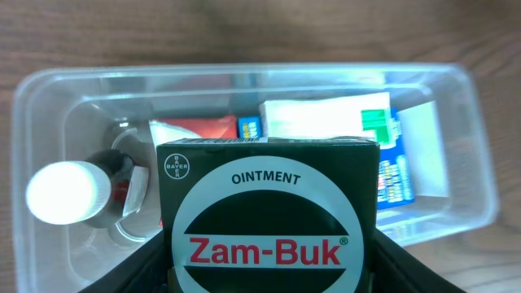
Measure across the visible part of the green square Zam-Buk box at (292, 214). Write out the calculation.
Real span ≈ 6.1 cm
Opposite edges: (162, 216), (375, 214)
Apparent span = sqrt((375 - 162)^2 + (216 - 214)^2) = 213 px
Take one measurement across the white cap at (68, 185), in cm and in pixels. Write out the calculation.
Real span ≈ 2.9 cm
Opposite edges: (68, 161), (68, 223)
Apparent span = 223 - 161 = 62 px
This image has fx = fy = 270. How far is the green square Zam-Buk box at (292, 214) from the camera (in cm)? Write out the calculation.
Distance = focal length * real span / apparent span = 270 * 6.1 / 213 = 7.7 cm
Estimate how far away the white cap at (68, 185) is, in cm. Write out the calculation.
Distance = focal length * real span / apparent span = 270 * 2.9 / 62 = 12.6 cm
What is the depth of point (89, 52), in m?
0.237
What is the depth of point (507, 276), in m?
0.321
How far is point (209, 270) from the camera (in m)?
0.077
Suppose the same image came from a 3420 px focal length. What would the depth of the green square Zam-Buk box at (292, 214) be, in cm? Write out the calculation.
Distance = focal length * real span / apparent span = 3420 * 6.1 / 213 = 97.9 cm
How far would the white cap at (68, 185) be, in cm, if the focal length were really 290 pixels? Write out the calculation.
Distance = focal length * real span / apparent span = 290 * 2.9 / 62 = 13.6 cm
